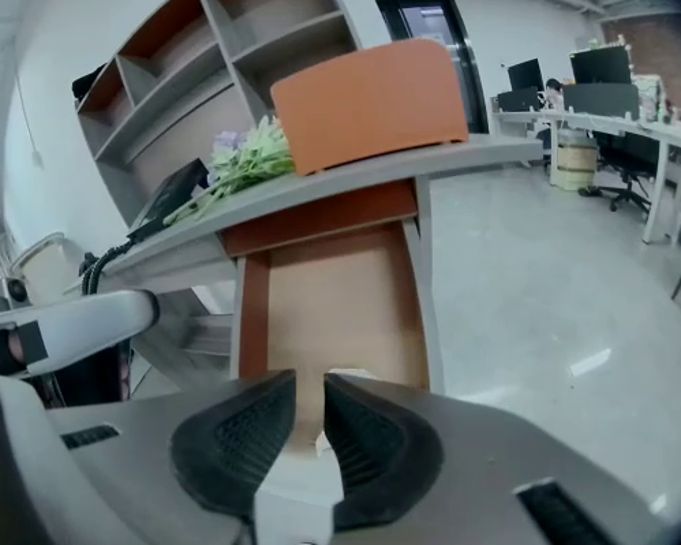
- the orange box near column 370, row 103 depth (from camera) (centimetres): 12.8
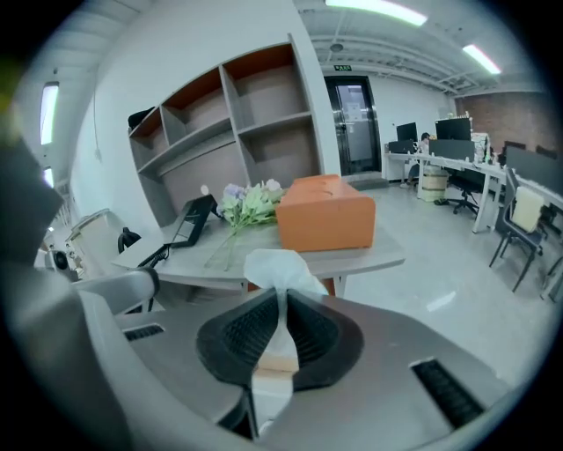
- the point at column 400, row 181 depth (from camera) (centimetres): 270.7
